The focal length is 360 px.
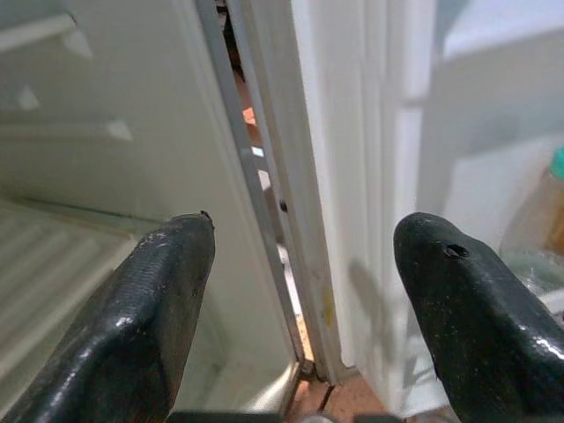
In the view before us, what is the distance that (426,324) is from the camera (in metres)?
0.083

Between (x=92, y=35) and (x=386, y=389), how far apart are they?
0.333 metres

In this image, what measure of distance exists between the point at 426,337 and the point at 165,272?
62 millimetres

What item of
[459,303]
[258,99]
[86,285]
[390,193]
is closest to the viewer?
[459,303]

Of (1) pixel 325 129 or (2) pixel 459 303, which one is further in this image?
(1) pixel 325 129

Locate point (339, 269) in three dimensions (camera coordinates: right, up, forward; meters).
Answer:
(0.047, -0.047, 0.292)

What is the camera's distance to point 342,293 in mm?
315

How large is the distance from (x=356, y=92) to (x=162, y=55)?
4.91 inches

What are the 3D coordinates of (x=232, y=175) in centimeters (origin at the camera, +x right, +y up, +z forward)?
(-3.8, 2.7, 26.3)

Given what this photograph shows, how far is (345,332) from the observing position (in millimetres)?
359

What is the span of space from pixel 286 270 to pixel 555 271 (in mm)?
232

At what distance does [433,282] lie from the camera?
3.12 inches

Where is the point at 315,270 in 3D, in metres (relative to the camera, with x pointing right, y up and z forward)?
(0.027, -0.049, 0.303)

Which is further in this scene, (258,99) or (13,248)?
(13,248)

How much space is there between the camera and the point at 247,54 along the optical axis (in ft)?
0.642

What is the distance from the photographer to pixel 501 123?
0.234 m

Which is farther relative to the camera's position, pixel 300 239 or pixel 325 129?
pixel 300 239

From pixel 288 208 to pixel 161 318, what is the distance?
0.204 metres

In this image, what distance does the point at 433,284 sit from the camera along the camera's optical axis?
0.079 meters

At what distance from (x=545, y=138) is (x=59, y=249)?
0.394 metres

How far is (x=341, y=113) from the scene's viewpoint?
0.183 metres

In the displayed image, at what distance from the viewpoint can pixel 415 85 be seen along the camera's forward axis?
13.7 centimetres

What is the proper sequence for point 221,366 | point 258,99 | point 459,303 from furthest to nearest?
point 221,366 > point 258,99 > point 459,303
